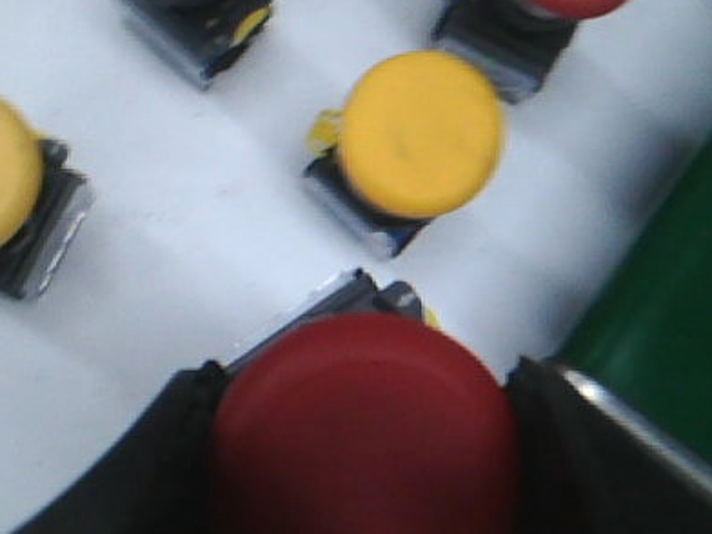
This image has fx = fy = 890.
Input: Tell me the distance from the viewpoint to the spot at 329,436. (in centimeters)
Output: 10.6
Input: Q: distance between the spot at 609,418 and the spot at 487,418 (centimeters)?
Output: 1.4
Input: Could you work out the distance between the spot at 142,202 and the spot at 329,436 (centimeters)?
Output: 17.1
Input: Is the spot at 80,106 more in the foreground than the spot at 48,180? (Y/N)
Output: N.
